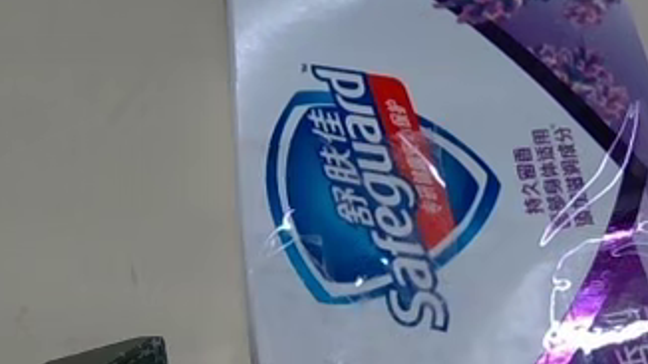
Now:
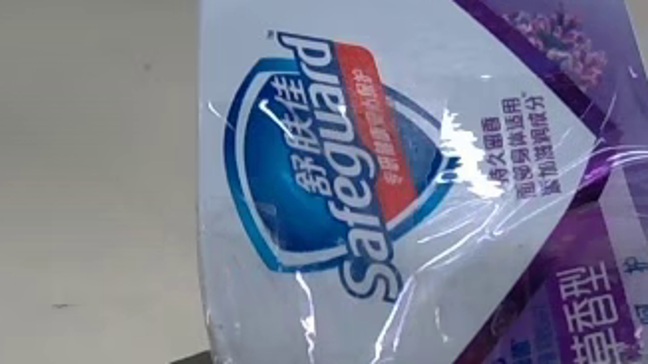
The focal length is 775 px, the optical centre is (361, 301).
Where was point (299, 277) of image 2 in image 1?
moved
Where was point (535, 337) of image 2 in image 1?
moved
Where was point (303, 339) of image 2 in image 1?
moved
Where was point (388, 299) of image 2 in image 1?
moved
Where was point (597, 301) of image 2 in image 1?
moved
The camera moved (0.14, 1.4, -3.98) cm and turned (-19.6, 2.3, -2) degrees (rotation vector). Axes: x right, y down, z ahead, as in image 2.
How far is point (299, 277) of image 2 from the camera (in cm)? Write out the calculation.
In image 1: it moved, so can't triangulate
Estimated depth ~ 7.9 cm
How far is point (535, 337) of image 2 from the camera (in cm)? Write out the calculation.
In image 1: it moved, so can't triangulate
Estimated depth ~ 7.6 cm
